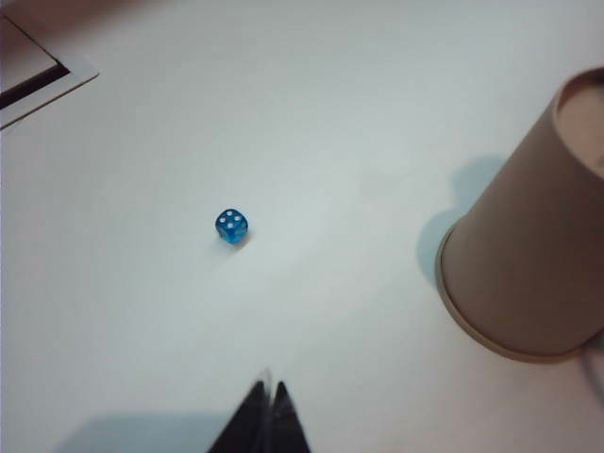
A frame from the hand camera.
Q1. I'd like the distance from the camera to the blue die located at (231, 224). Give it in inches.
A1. 7.8 inches

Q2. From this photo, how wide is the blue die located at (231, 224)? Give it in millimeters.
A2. 15 millimeters

